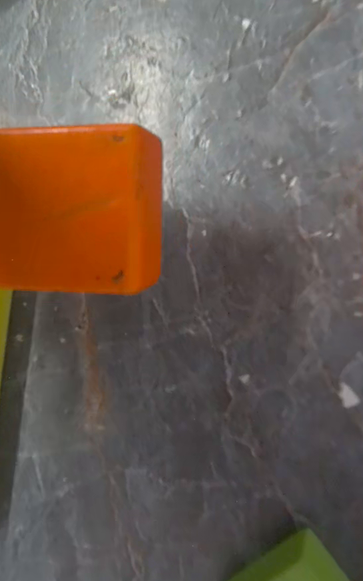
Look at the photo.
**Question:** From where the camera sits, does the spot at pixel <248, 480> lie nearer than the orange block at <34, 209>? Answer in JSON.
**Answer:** {"value": false}

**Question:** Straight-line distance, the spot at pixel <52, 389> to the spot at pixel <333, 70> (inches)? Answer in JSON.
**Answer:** {"value_in": 4.1}

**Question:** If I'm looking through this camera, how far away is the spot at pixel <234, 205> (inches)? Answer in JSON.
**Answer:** {"value_in": 4.3}

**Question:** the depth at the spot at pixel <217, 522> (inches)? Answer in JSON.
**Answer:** {"value_in": 4.4}

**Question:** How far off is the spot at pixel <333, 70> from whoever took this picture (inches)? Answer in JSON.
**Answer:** {"value_in": 4.0}

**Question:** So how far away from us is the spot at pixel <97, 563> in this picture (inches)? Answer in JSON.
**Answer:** {"value_in": 4.7}

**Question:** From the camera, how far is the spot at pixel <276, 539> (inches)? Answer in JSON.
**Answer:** {"value_in": 4.2}

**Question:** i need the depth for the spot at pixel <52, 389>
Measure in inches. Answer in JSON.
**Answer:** {"value_in": 4.9}

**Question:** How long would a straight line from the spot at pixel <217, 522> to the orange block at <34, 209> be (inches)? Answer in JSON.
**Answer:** {"value_in": 3.1}

